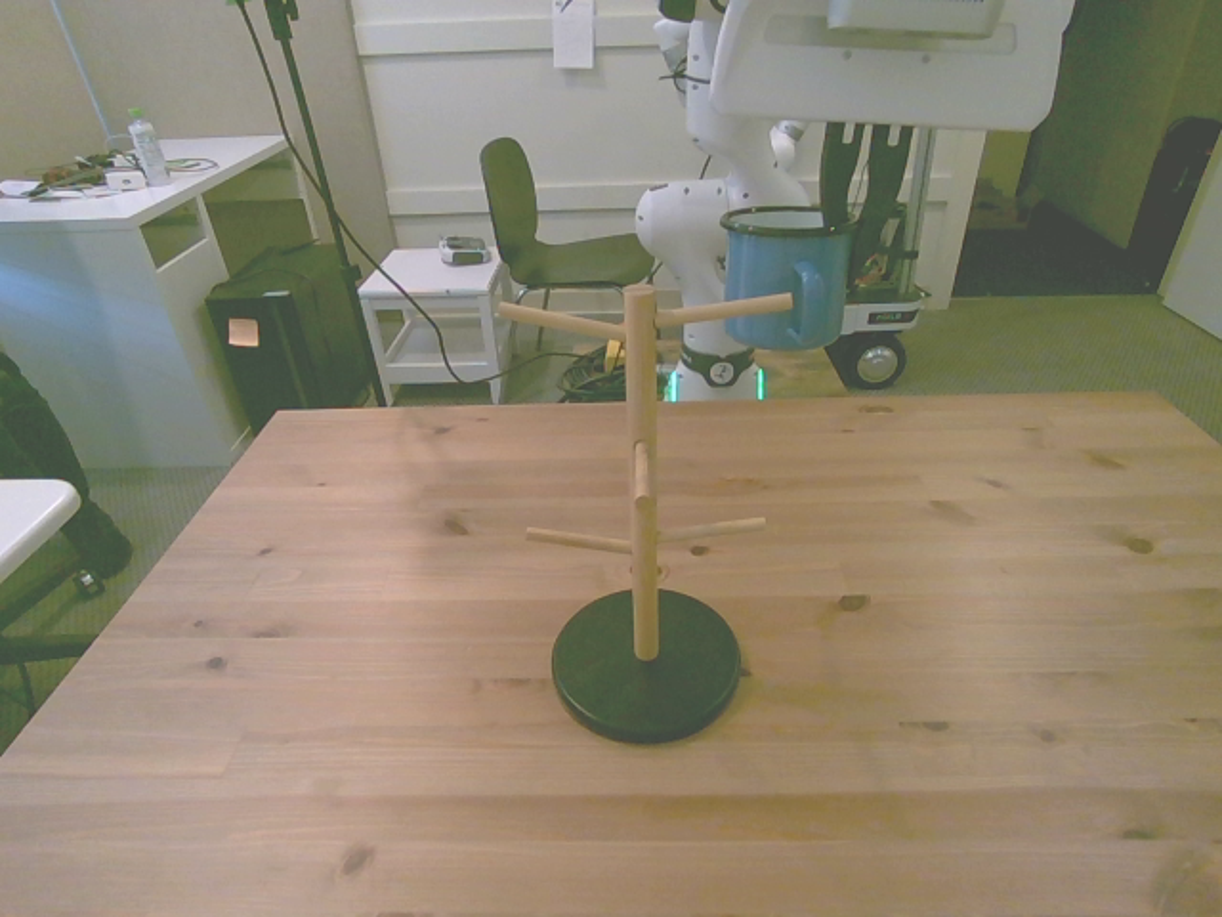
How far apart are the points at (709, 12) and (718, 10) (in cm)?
1.1
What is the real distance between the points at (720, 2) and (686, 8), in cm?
3.8
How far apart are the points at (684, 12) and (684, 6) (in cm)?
0.9
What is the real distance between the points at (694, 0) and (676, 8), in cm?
2.1
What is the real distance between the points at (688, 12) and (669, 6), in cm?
2.3
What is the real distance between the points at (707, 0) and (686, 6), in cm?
2.3
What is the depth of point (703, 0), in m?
0.811
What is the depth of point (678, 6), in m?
0.818
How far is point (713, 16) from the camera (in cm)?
83.5
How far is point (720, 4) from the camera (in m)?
0.815
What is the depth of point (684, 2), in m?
0.812
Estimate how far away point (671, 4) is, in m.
0.817
